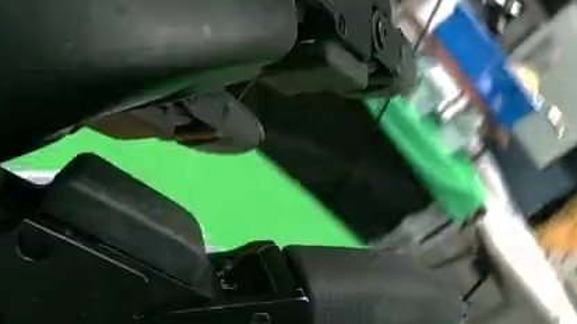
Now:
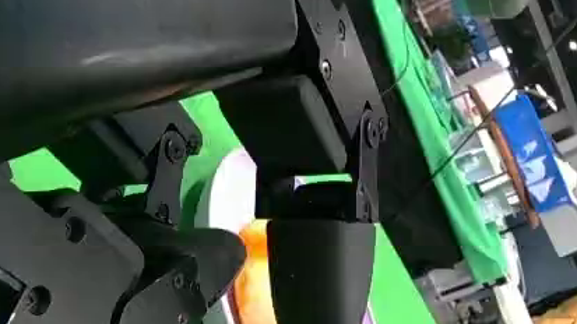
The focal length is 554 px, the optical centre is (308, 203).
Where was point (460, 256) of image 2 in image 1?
[428, 198]
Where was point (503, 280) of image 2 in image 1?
[483, 210]
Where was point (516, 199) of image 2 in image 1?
[480, 118]
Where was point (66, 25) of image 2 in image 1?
on the gripper
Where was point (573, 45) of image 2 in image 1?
out of view
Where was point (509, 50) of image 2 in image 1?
out of view
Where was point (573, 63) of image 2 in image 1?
out of view
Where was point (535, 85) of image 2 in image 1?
out of view
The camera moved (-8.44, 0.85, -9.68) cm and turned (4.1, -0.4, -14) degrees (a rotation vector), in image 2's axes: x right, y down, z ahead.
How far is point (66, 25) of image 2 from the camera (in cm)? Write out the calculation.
Match in image 1: it moves with the camera, so can't triangulate
Depth by eye: about 6.0 cm
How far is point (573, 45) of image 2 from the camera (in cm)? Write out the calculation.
Match in image 1: out of view, so can't triangulate
Depth by eye: about 564.8 cm
